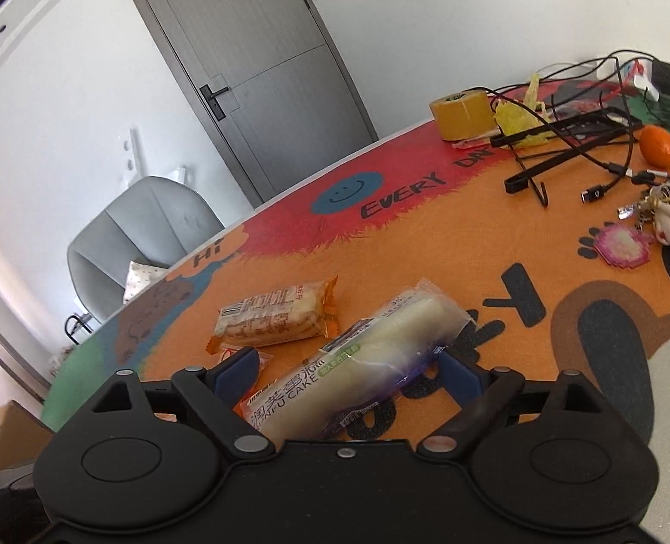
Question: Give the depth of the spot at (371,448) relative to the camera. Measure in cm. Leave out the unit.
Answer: 5.6

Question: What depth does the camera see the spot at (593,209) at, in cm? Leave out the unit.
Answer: 17.7

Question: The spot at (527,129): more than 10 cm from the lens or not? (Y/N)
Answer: Y

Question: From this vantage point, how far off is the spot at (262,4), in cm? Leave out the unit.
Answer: 130.0

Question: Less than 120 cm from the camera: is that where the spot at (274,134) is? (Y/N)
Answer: N

